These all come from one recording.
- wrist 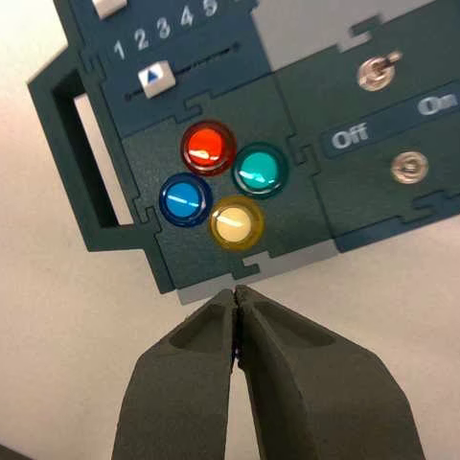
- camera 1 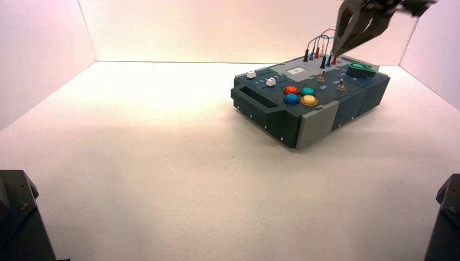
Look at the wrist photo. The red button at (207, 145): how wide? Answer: Somewhere near 3.2 centimeters.
